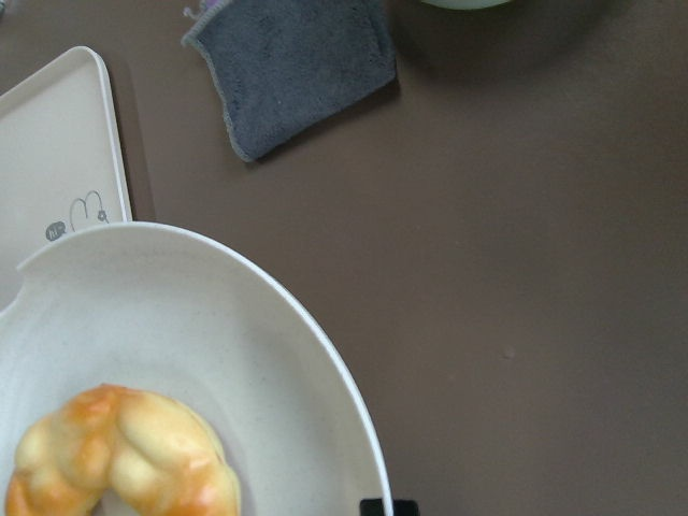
nearer of the surface at (225, 143) and the surface at (24, 237)	surface at (225, 143)
distance between the surface at (252, 318) and the surface at (557, 88) (inches)	8
the surface at (252, 318) vs the surface at (75, 162) nearer camera	surface at (252, 318)
measured distance the surface at (417, 40) to the surface at (24, 237) (inches)	15
the surface at (574, 435) depth (inches)	10
depth at the surface at (417, 40) (inches)	12
